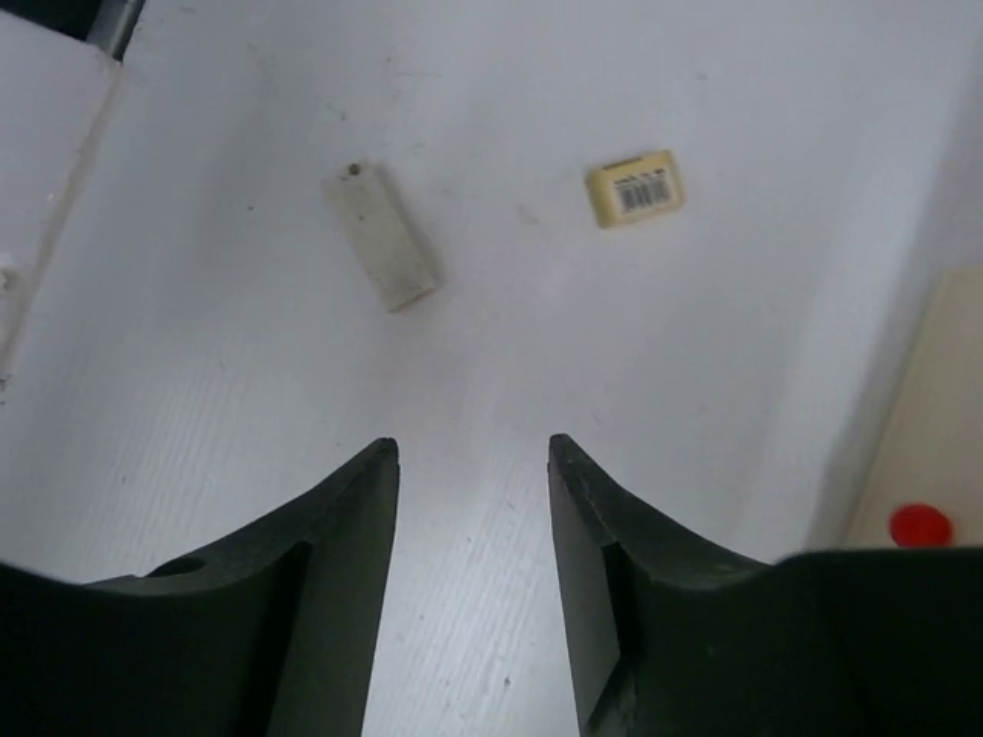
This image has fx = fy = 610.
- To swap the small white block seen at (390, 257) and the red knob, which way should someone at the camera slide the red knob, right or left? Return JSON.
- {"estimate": "left"}
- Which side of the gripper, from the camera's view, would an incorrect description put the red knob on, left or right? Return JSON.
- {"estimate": "left"}
